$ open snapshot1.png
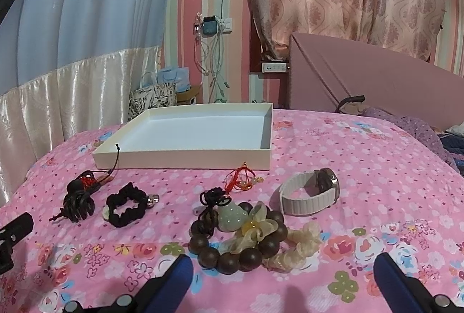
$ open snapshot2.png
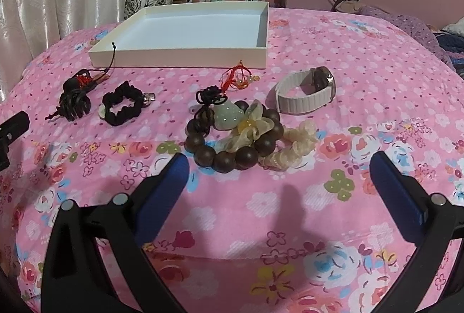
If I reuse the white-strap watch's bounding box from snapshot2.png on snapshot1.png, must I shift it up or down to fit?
down
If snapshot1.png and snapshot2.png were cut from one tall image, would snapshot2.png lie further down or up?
down
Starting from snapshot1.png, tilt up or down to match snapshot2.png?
down
